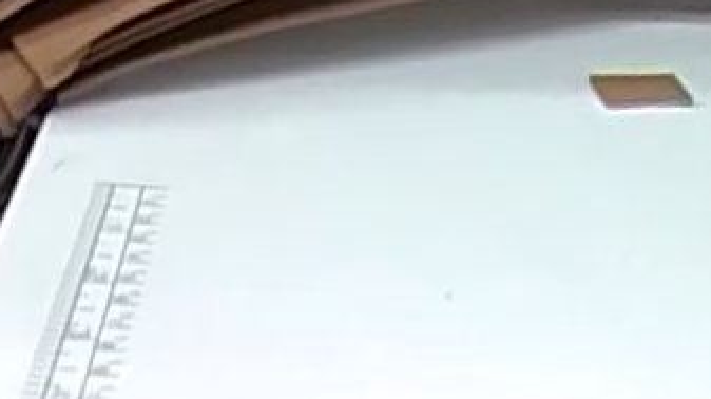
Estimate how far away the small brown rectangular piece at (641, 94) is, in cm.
52.0
